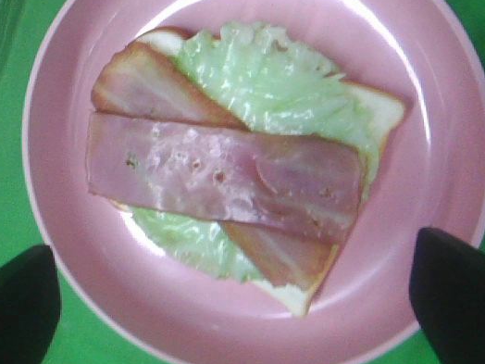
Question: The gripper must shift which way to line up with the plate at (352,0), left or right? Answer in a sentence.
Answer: I'd say right.

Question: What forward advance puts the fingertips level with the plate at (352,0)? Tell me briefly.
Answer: Roughly 11.6 cm.

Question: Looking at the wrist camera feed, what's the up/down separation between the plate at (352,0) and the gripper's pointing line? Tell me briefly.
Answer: 6.1 cm up in the wrist view.

